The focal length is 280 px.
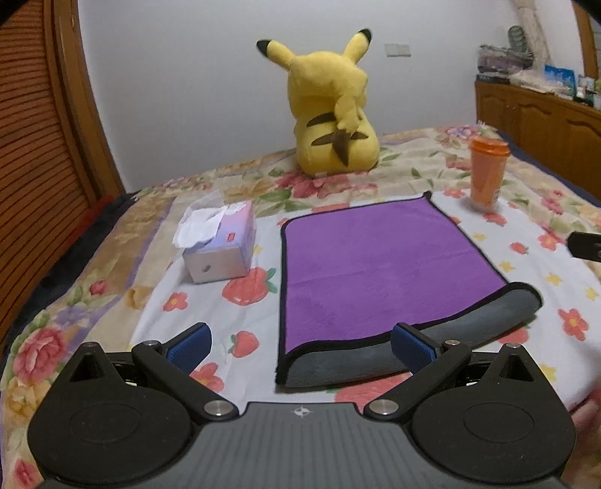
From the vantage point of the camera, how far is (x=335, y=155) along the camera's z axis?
67.9 cm

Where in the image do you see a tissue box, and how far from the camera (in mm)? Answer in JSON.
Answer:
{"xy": [220, 248], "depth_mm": 378}

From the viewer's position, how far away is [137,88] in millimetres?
1289

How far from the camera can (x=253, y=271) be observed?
0.413 metres

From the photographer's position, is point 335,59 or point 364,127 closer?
point 335,59

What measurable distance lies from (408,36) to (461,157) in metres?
1.210

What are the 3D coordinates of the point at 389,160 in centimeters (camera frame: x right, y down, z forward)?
(25.7, -30.1, 77.7)

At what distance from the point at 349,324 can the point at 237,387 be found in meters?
0.138

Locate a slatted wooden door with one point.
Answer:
(33,150)

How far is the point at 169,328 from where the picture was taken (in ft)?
1.095

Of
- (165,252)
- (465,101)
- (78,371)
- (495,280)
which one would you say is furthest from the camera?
(465,101)

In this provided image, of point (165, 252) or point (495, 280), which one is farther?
point (165, 252)

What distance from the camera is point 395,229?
440 mm

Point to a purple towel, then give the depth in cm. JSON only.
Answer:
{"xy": [375, 263], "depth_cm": 37.8}

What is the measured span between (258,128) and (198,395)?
1.747m

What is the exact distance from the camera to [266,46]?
2.190ft

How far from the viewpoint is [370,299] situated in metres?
0.325

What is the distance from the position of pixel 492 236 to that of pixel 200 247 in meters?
0.459

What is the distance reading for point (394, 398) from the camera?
0.209 feet

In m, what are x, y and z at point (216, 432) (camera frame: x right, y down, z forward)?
(-0.019, 0.037, 0.050)
